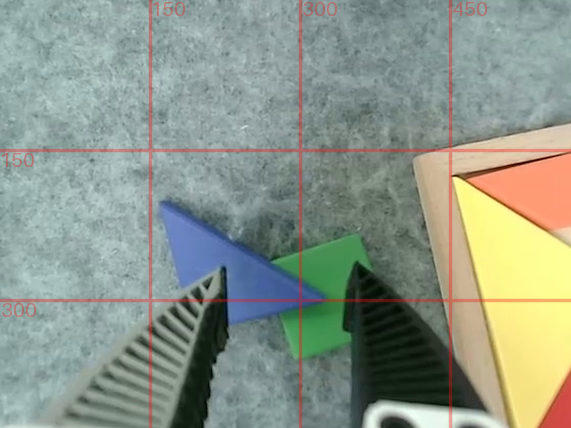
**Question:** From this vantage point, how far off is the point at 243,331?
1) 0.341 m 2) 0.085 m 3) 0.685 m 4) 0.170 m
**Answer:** 4

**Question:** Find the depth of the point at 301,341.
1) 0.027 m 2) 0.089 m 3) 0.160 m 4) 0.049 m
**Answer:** 3

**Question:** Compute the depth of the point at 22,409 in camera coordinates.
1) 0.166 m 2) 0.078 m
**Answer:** 1

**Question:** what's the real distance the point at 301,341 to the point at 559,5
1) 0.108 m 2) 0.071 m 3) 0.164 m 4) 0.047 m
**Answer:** 3

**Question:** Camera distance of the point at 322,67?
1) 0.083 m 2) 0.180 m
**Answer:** 2

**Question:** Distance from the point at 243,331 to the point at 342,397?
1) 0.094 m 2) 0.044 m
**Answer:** 2

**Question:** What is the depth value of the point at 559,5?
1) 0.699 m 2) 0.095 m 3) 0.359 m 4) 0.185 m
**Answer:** 4

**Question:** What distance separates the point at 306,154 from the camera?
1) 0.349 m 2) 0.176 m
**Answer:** 2

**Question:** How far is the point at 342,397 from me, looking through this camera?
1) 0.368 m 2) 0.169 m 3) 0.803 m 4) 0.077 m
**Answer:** 2

